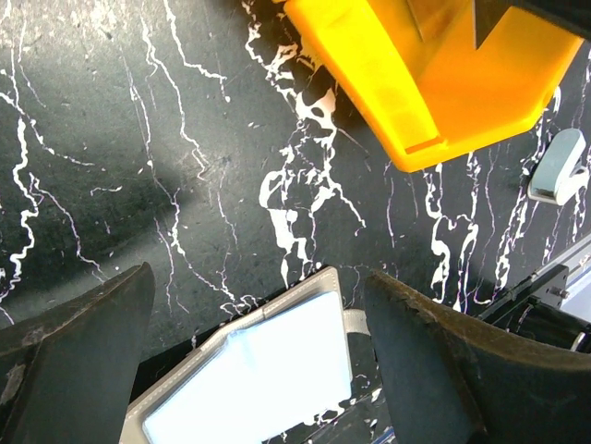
Of the two, the spot at (589, 319) and the spot at (210, 59), which one is farther back? Answer: the spot at (589, 319)
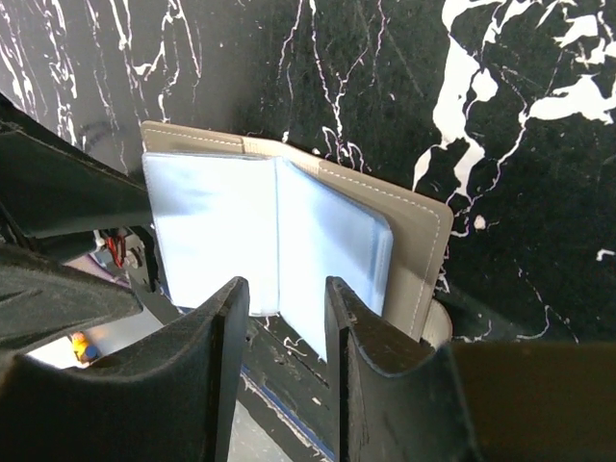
Of the two, the spot at (33, 255) and the spot at (2, 65), which one is farther back? Answer: the spot at (2, 65)
